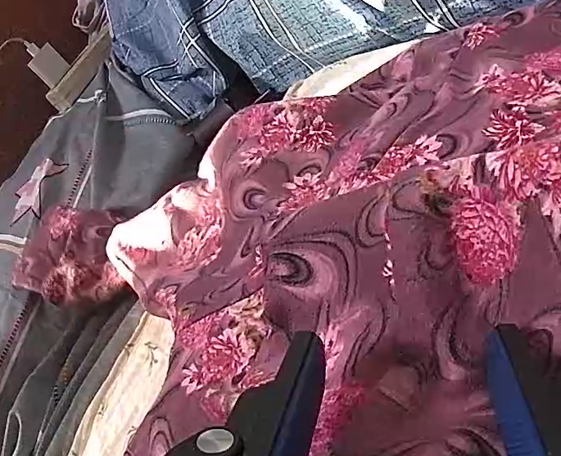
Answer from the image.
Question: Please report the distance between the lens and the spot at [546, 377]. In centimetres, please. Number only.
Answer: 8

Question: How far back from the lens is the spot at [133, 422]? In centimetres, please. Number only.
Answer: 22

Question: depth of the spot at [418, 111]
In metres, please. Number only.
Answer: 0.19

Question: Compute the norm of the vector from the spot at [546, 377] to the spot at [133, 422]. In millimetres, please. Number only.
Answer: 192

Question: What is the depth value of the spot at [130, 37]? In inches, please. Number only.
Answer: 20

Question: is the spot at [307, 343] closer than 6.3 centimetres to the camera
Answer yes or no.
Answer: No.

